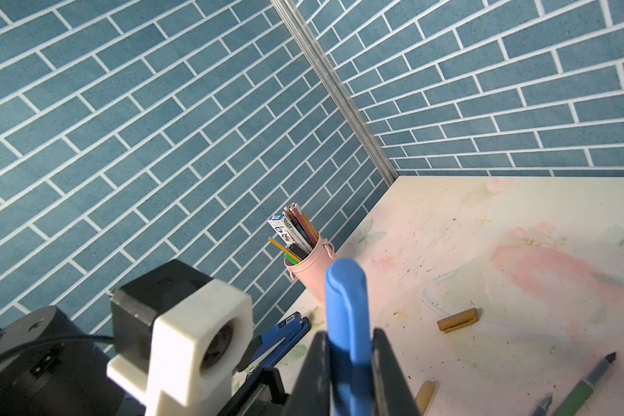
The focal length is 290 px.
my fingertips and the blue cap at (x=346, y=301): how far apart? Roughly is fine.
roughly 22mm
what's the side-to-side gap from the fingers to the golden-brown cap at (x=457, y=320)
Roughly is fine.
Probably 158mm to the right.
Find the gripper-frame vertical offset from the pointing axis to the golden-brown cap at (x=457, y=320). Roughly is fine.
It's 268mm down in the gripper's frame.
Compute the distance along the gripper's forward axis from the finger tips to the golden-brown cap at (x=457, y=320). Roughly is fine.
I'd say 224mm.
